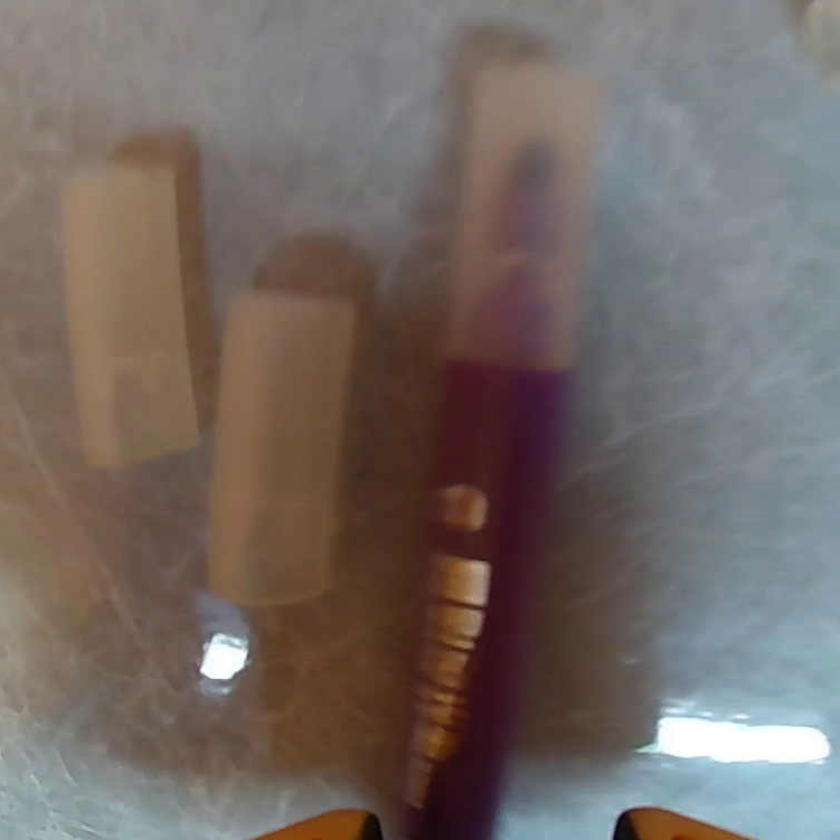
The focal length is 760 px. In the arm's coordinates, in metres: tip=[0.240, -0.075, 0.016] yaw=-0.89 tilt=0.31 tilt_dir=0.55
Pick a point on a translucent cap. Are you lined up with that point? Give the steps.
Translucent cap: pixel (527, 201)
Spot straight below the gripper: (438, 788)
Gap right in the image: about 0.011 m
Gap up in the image: about 0.077 m
Image right, in the arm's axes = (cos(yaw), sin(yaw)) = (cos(-0.89), sin(-0.89)) = (0.629, -0.777)
Image up, in the arm's axes = (-sin(yaw), cos(yaw)) = (0.777, 0.629)
Move = gap right * image right + gap up * image up = 0.011 * (0.629, -0.777) + 0.077 * (0.777, 0.629) = (0.067, 0.040) m
New position = tip + move = (0.240, -0.075) + (0.067, 0.040) = (0.307, -0.035) m
Length of the move = sqrt(0.067^2 + 0.040^2) = 0.078 m
Lined up (within 0.02 m)? 0.078 >= 0.02, so no
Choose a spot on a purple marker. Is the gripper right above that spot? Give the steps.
Purple marker: pixel (484, 583)
Spot straight below the gripper: (438, 788)
Gap right in the image: about 0.005 m
Gap up in the image: about 0.029 m
Image right, in the arm's axes = (cos(yaw), sin(yaw)) = (cos(-0.89), sin(-0.89)) = (0.629, -0.777)
Image up, in the arm's axes = (-sin(yaw), cos(yaw)) = (0.777, 0.629)
Move = gap right * image right + gap up * image up = 0.005 * (0.629, -0.777) + 0.029 * (0.777, 0.629) = (0.026, 0.014) m
New position = tip + move = (0.240, -0.075) + (0.026, 0.014) = (0.266, -0.061) m
Length of the move = sqrt(0.026^2 + 0.014^2) = 0.030 m
Lined up (within 0.02 m)? 0.030 >= 0.02, so no
